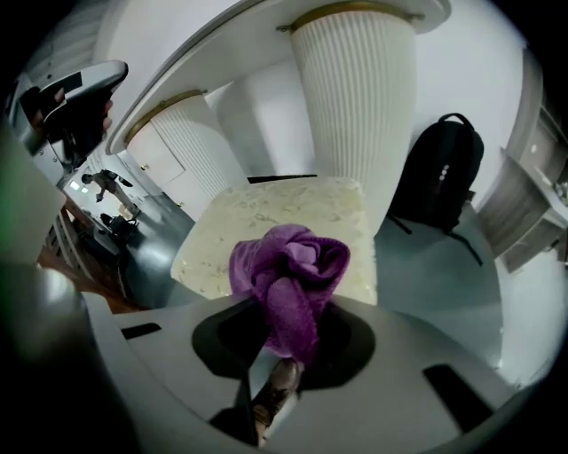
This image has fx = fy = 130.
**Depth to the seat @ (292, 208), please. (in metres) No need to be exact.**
About 0.20 metres.

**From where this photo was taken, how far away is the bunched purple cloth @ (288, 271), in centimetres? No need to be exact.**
Its depth is about 10 centimetres.

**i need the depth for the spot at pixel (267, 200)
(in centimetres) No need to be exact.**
It's roughly 23 centimetres from the lens.

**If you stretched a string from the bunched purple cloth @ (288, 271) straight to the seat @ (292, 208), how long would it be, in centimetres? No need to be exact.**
Just about 12 centimetres.

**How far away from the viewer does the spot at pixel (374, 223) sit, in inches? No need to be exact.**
19 inches.

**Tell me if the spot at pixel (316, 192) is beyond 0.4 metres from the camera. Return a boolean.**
false

